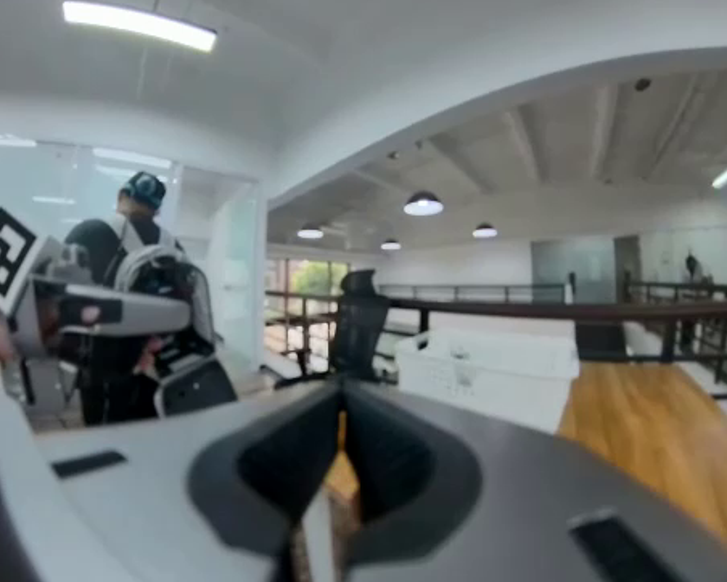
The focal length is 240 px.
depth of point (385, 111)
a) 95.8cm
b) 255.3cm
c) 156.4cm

c

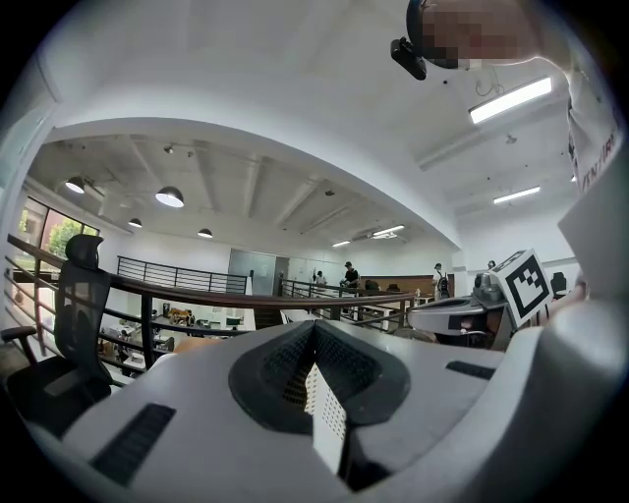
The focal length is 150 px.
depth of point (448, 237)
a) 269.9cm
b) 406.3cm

a

